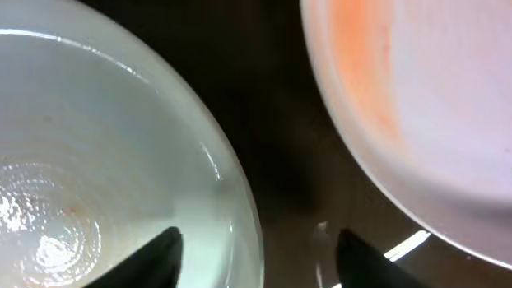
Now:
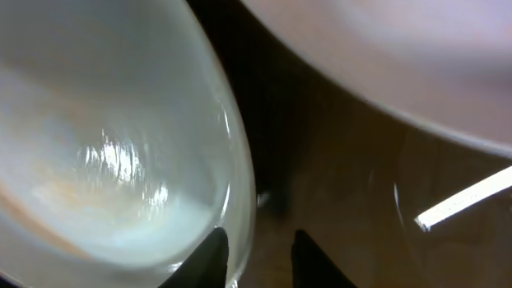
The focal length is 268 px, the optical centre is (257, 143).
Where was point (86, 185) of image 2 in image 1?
[85, 250]
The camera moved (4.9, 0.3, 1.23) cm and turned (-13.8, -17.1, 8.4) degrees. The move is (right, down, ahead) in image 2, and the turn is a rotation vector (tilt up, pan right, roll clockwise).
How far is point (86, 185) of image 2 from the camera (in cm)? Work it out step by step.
Match in image 1: (85, 250)
Lens distortion: small
Without the rotation = (85, 250) rotated by (13.8, 17.1, -8.4) degrees = (199, 187)
Parallax in x = 199 - 86 = 113 px
Pixels from centre = 199 - 257 = -58 px
Depth = (focal length * move right - pixels from centre * move ahead) / parallax = (268 * 4.9 - (-58) * 1.23) / 113 = (1313.2 - (-71.34)) / 113 = 1384.54 / 113 = 12.3 cm
